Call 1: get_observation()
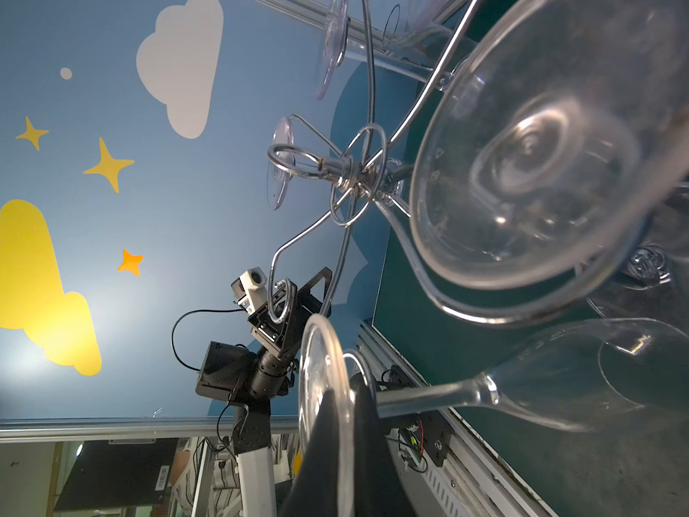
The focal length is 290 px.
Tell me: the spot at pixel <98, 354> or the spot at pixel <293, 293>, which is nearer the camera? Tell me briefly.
I'd say the spot at pixel <293, 293>.
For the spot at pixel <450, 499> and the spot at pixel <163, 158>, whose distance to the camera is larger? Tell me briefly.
That would be the spot at pixel <163, 158>.
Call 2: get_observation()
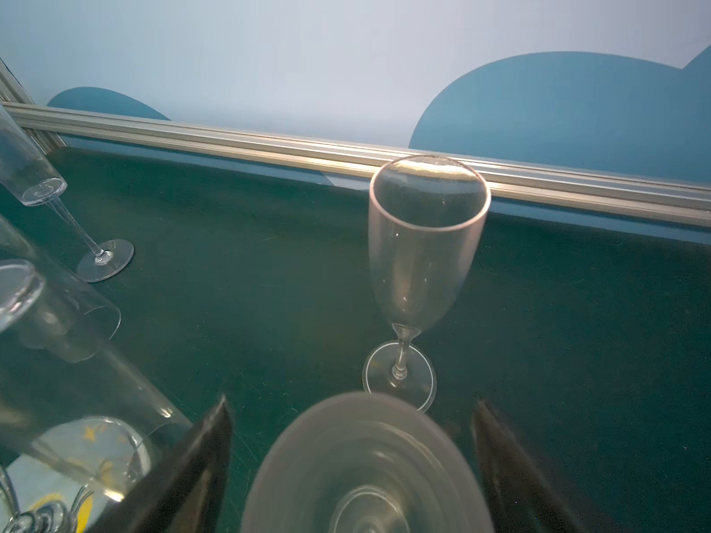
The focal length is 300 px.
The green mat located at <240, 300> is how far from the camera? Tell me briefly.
About 35.2 centimetres from the camera.
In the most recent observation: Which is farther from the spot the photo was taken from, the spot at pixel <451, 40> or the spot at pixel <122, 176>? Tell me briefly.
the spot at pixel <122, 176>
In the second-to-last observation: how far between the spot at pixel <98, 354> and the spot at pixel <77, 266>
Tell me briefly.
roughly 20.2 centimetres
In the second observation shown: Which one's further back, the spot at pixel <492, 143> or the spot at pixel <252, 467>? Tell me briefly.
The spot at pixel <492, 143> is deeper.
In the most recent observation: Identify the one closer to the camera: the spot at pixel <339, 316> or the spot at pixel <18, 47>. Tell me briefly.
Pretty sure it's the spot at pixel <339, 316>.
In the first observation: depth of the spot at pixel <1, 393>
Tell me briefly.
It's roughly 64.9 centimetres from the lens.
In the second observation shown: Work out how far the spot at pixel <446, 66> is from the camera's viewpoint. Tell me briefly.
That's 32.4 centimetres.
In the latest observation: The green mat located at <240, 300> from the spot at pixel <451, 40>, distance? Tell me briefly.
Roughly 35.7 centimetres in a straight line.
